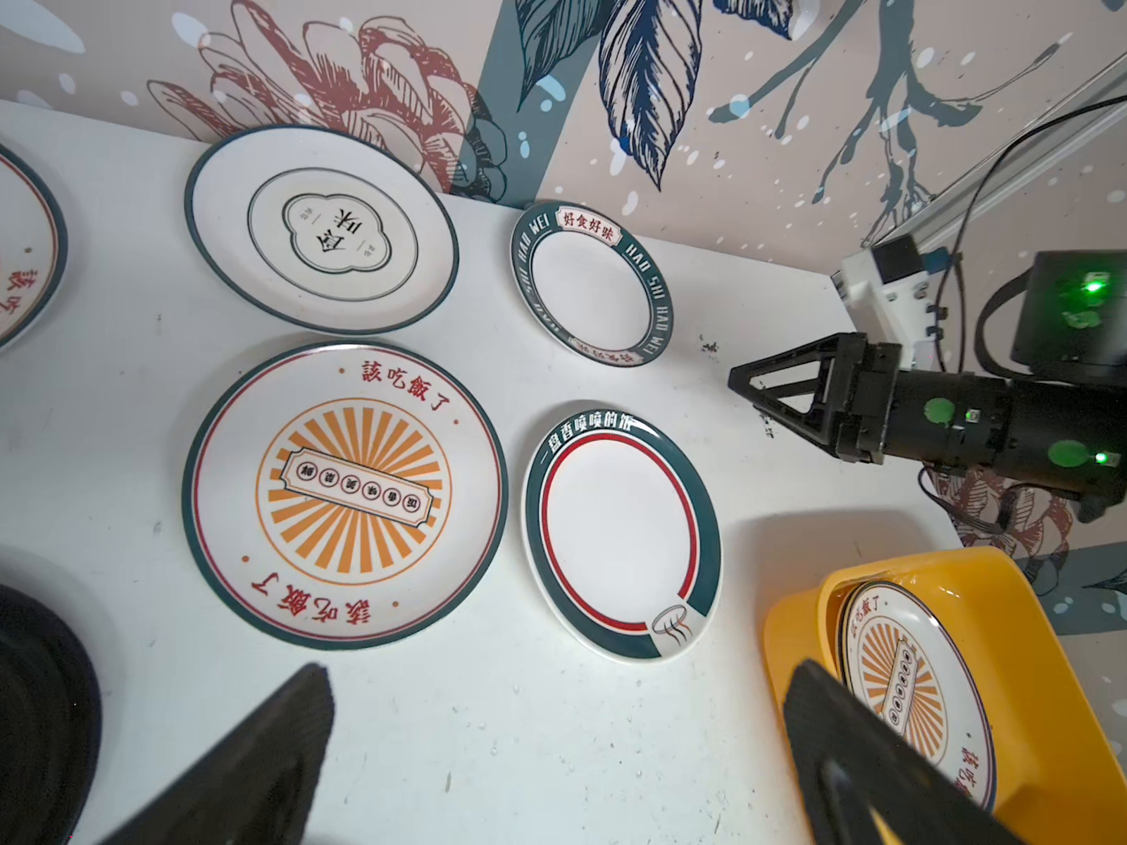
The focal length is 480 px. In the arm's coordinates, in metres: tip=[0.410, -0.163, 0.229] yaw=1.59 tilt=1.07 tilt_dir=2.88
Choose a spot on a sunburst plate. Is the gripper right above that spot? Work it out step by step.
Sunburst plate: pixel (346, 493)
Spot straight below the gripper: (376, 707)
Gap right in the image ≈ -0.038 m
Gap up in the image ≈ 0.106 m
Image right, in the arm's axes = (cos(yaw), sin(yaw)) = (cos(1.59), sin(1.59)) = (-0.019, 1.000)
Image up, in the arm's axes = (-sin(yaw), cos(yaw)) = (-1.000, -0.019)
Move = gap right * image right + gap up * image up = -0.038 * (-0.019, 1.000) + 0.106 * (-1.000, -0.019) = (-0.105, -0.040) m
Target = tip + move = (0.410, -0.163) + (-0.105, -0.040) = (0.305, -0.203) m
Length of the move = sqrt((-0.105)^2 + (-0.040)^2) = 0.112 m
Lined up (within 0.02 m)? 0.112 >= 0.02, so no
